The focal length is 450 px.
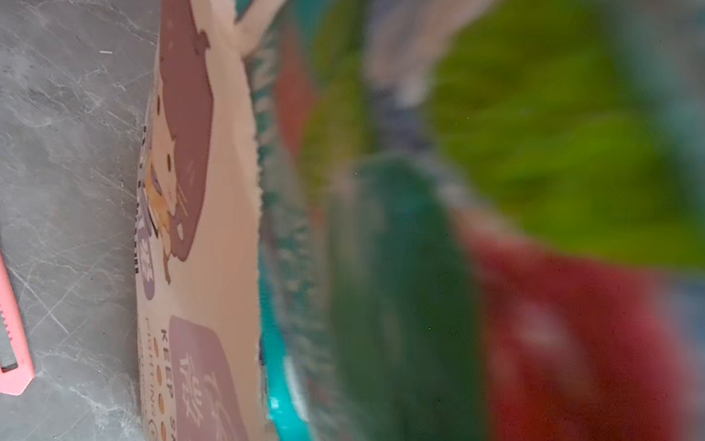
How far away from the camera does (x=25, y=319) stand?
271mm

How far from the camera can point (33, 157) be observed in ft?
0.93

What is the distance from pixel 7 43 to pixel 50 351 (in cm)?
20.0

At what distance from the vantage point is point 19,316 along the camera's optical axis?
0.884 ft

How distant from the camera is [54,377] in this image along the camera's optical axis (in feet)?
0.91

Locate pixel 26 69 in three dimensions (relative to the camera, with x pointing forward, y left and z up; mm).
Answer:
(287, 225, 98)

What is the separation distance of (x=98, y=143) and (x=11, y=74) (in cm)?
6.8

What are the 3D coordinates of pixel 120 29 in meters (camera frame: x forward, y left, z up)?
(0.321, 0.173, 0.132)

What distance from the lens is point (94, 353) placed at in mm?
290

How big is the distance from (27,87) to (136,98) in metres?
0.07

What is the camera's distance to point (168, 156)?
0.15 meters

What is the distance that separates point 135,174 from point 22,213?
0.08m

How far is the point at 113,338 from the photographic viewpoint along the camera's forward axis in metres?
0.30

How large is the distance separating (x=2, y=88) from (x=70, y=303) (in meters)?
0.14

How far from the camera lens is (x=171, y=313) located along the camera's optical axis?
16.1cm

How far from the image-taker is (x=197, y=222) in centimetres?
12.3

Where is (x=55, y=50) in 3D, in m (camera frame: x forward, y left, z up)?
(0.297, 0.210, 0.113)

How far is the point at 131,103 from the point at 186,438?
0.25 m
